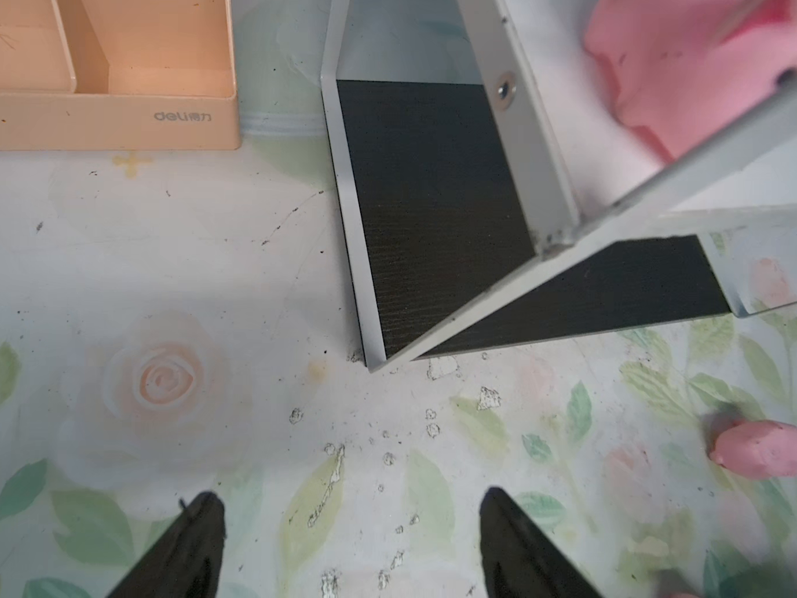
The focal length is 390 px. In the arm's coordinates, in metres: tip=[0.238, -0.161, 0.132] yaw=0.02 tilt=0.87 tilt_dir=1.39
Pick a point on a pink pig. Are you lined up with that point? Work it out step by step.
Pink pig: pixel (708, 24)
Going straight down, the gripper lands at: (297, 465)
Error right in the image ≈ 0.046 m
Error up in the image ≈ 0.074 m
Image right, in the arm's axes = (cos(yaw), sin(yaw)) = (cos(0.02), sin(0.02)) = (1.000, 0.020)
Image up, in the arm's axes = (-sin(yaw), cos(yaw)) = (-0.020, 1.000)
Move = error right * image right + error up * image up = 0.046 * (1.000, 0.020) + 0.074 * (-0.020, 1.000) = (0.045, 0.075) m
Target = tip + move = (0.238, -0.161) + (0.045, 0.075) = (0.283, -0.086) m
Distance to move = sqrt(0.045^2 + 0.075^2) = 0.087 m
Lined up (within 0.02 m)? 0.087 >= 0.02, so no
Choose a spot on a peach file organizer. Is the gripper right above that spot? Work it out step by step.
Peach file organizer: pixel (6, 24)
Going straight down, the gripper lands at: (297, 465)
Error right in the image ≈ -0.176 m
Error up in the image ≈ 0.215 m
Image right, in the arm's axes = (cos(yaw), sin(yaw)) = (cos(0.02), sin(0.02)) = (1.000, 0.020)
Image up, in the arm's axes = (-sin(yaw), cos(yaw)) = (-0.020, 1.000)
Move = error right * image right + error up * image up = -0.176 * (1.000, 0.020) + 0.215 * (-0.020, 1.000) = (-0.180, 0.211) m
Target = tip + move = (0.238, -0.161) + (-0.180, 0.211) = (0.058, 0.050) m
Distance to move = sqrt((-0.180)^2 + 0.211^2) = 0.277 m
Lined up (within 0.02 m)? 0.277 >= 0.02, so no
